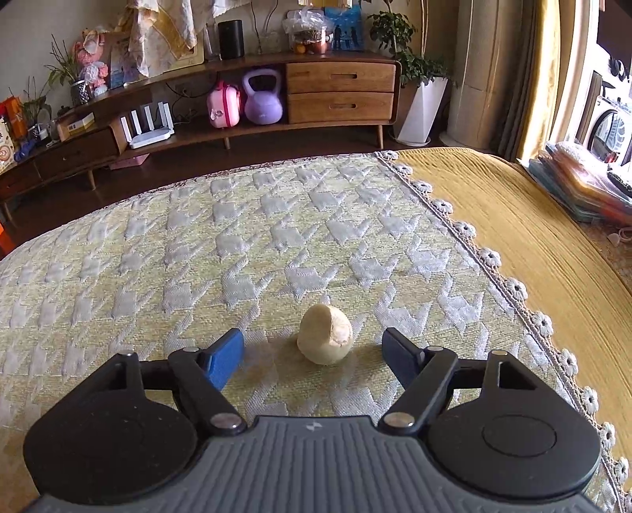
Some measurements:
Estimate how far the yellow cover seen at (533, 237) lies from the patterned cloth seen at (198, 245) in the physical scene. (Unit: feet) A rough figure will do. -> 1 foot
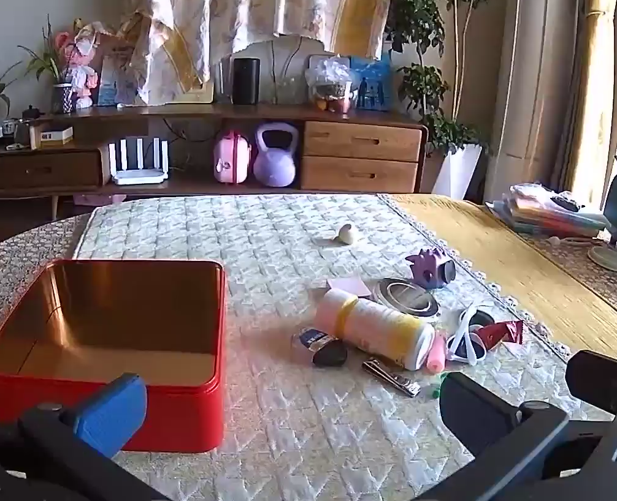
Estimate how far the spot at (611, 109) lies from the quilted mat seen at (299, 441) in the physical scene. (Unit: feet) A rough figure will do. -> 6 feet
